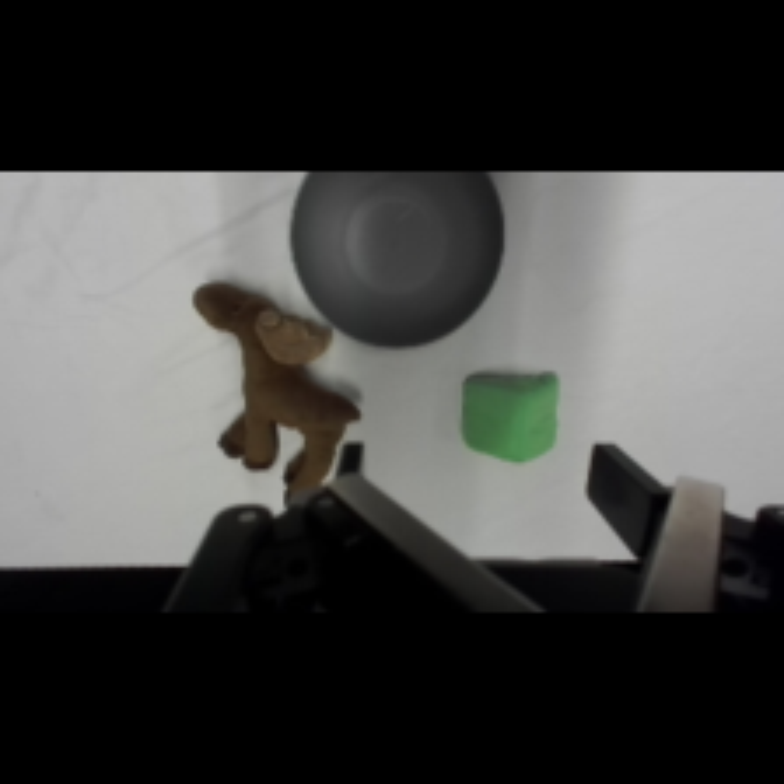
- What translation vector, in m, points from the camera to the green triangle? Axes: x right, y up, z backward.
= [0.115, -0.017, -0.421]
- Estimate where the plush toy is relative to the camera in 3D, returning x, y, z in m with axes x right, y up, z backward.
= [-0.113, 0.007, -0.392]
